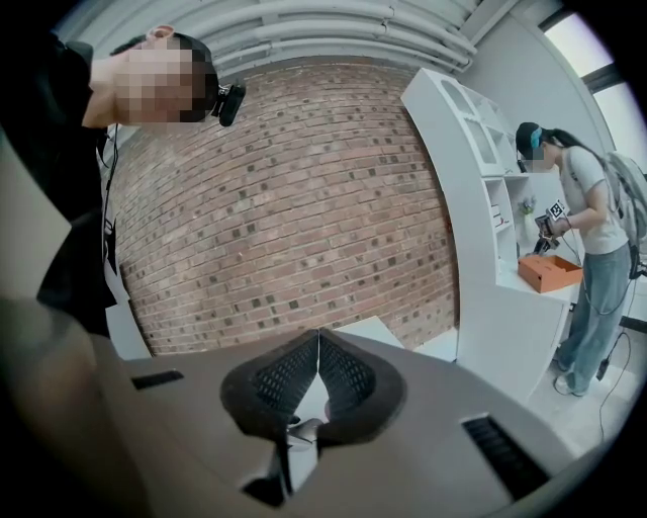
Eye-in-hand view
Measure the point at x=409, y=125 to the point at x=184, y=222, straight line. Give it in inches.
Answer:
56.5 in
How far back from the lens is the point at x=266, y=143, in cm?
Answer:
65.2 cm
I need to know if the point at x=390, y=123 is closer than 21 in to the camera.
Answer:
no
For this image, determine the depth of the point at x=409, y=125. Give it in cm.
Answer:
70.5 cm
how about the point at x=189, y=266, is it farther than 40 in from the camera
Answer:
no
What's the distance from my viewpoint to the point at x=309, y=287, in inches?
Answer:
28.3 in
